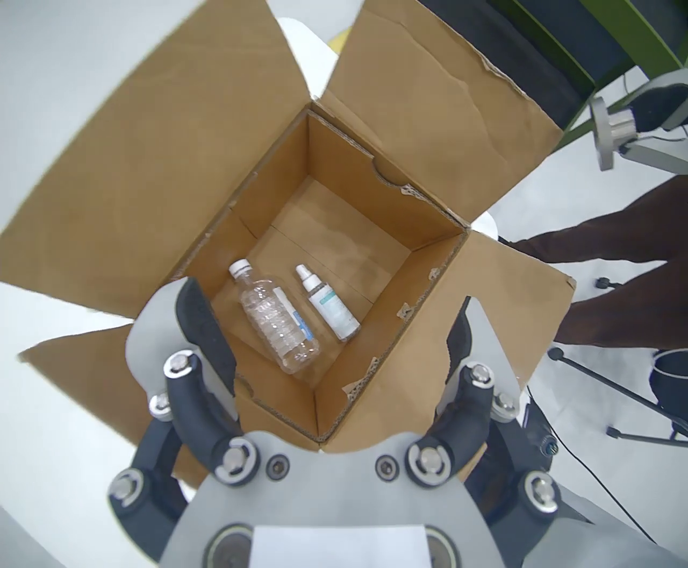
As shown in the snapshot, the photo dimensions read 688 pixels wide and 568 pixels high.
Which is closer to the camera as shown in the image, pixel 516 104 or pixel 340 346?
pixel 516 104

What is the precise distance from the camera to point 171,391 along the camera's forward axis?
2.89 inches

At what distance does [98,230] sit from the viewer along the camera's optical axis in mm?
194

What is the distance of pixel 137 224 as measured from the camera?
0.212 m

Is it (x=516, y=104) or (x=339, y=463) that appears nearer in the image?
(x=339, y=463)

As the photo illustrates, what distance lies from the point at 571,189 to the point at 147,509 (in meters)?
1.822

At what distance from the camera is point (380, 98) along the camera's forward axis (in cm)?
26.3

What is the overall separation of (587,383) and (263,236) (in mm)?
1697

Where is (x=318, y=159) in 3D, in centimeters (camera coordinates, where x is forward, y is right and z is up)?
(37.0, -2.3, 18.5)

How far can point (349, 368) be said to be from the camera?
347 millimetres

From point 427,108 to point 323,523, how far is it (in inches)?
12.55

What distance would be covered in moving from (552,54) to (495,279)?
3.277 feet

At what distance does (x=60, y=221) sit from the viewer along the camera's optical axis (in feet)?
0.565

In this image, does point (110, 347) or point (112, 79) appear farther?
point (112, 79)

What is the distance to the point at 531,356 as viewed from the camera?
0.798 ft

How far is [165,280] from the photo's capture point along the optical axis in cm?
25.6

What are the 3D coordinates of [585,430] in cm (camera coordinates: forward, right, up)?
(118.7, 126.6, -72.3)
